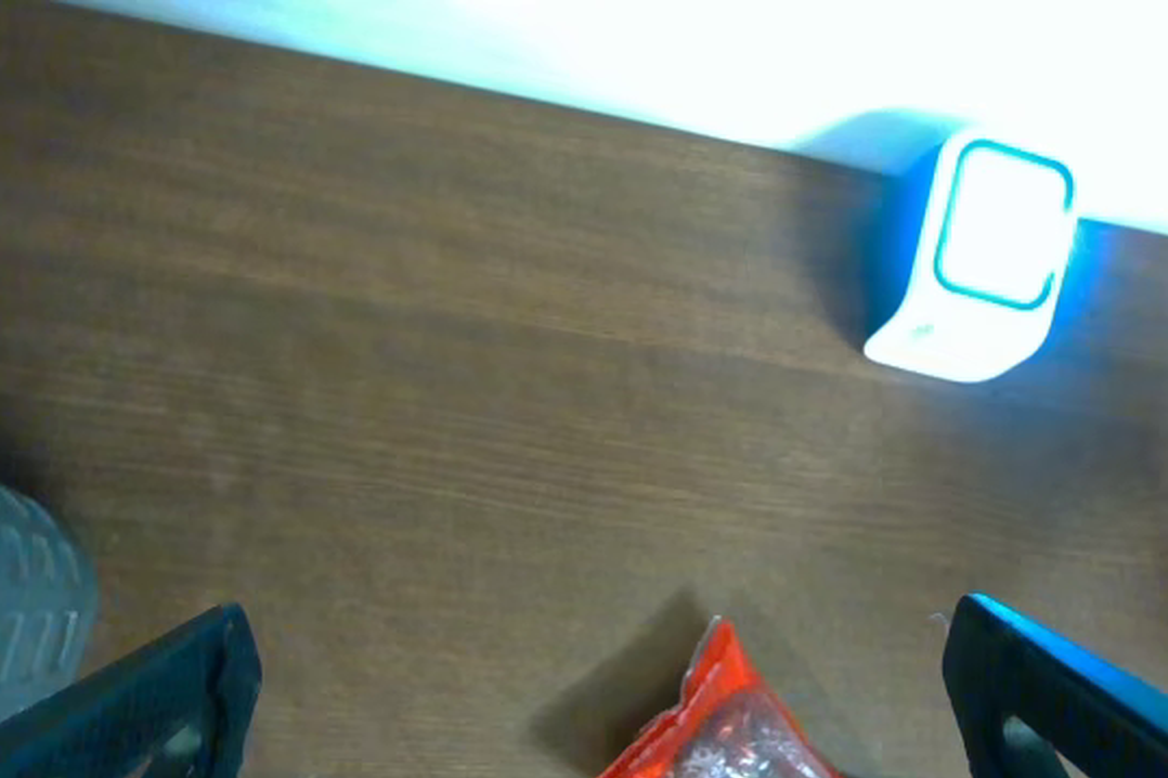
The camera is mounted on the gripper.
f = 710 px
[request] Counting items across the picture from one side, which side, right or left, should you count from for the glowing barcode scanner to be counted after the red crinkly plastic snack packet @ [727, 737]?
[reply] left
[request] If the camera image were flipped horizontally, on which side of the red crinkly plastic snack packet @ [727, 737] would the glowing barcode scanner appear, left or right?
[reply] left
[request] Which of the red crinkly plastic snack packet @ [727, 737] or the glowing barcode scanner has the larger y coordinate if y increases upward in the image?
[reply] the glowing barcode scanner
[request] If this photo were flipped upside down, would the red crinkly plastic snack packet @ [727, 737] appear above the glowing barcode scanner?
[reply] yes
